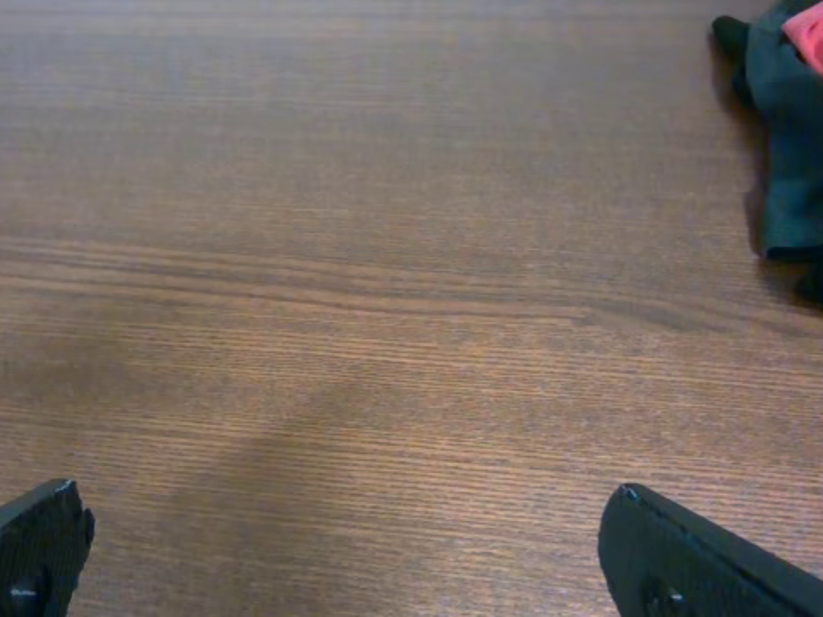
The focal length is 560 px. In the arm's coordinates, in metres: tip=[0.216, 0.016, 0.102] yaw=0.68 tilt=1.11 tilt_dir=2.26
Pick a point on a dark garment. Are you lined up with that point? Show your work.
Dark garment: at (804, 155)
Spot straight below the gripper: below the image
Offset right in the image ≈ 0.258 m
Offset up in the image ≈ 0.234 m
Image right, in the arm's axes = (cos(yaw), sin(yaw)) = (cos(0.68), sin(0.68)) = (0.778, 0.629)
Image up, in the arm's axes = (-sin(yaw), cos(yaw)) = (-0.629, 0.778)
Move = offset right * image right + offset up * image up = 0.258 * (0.778, 0.629) + 0.234 * (-0.629, 0.778) = (0.054, 0.344) m
Goal = tip + move = (0.216, 0.016) + (0.054, 0.344) = (0.270, 0.360) m
Length of the move = sqrt(0.054^2 + 0.344^2) = 0.348 m
Lined up (within 0.02 m)? 0.348 >= 0.02, so no
